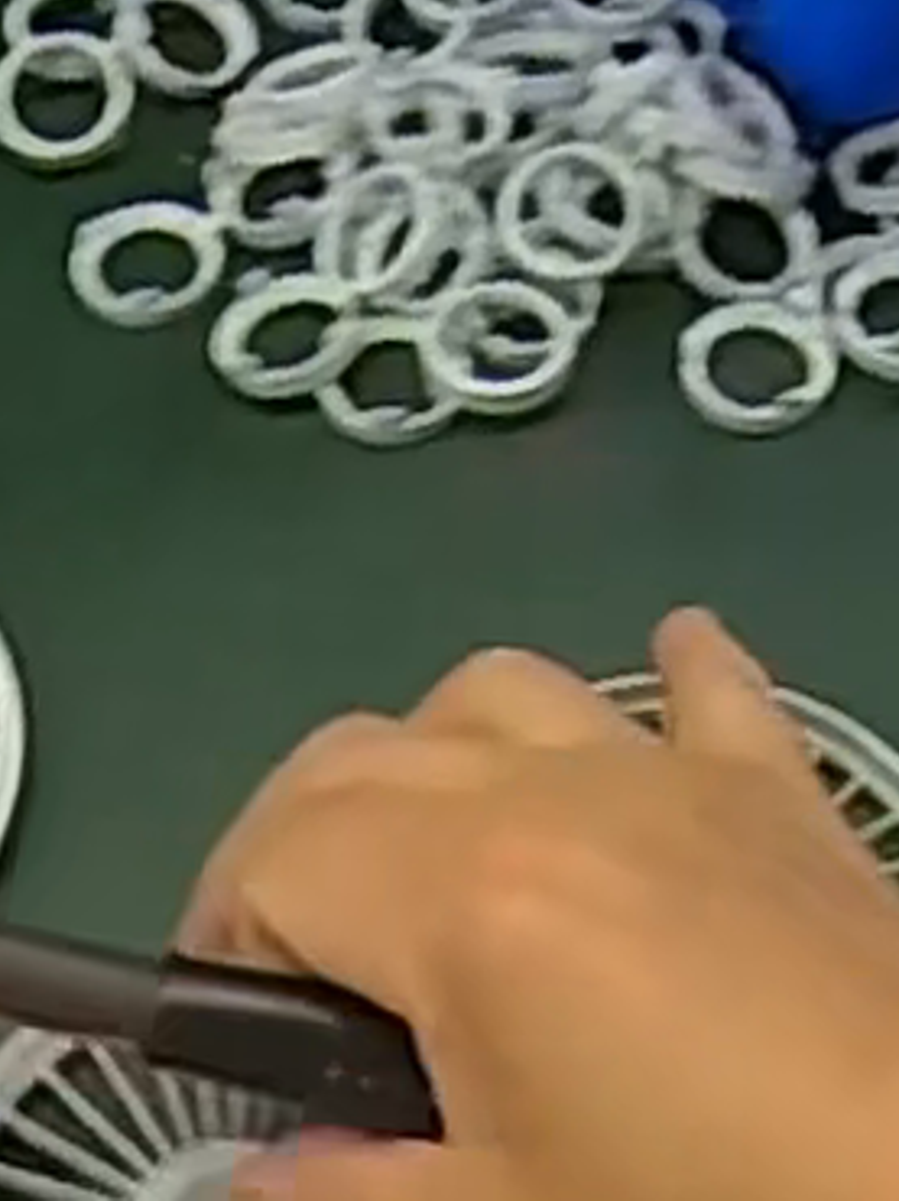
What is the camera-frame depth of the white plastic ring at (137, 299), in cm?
46.4
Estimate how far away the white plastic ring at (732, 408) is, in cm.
44.7
